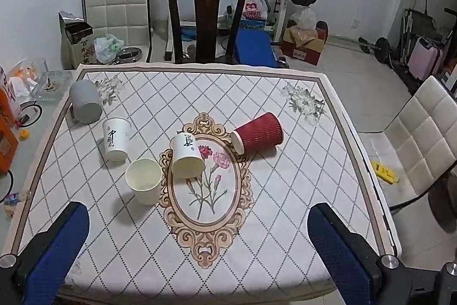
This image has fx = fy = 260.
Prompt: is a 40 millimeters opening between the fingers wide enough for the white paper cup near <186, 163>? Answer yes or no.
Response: No.

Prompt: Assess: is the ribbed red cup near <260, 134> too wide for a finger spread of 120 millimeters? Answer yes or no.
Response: No.

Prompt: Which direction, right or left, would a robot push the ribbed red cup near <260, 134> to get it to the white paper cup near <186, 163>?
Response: left

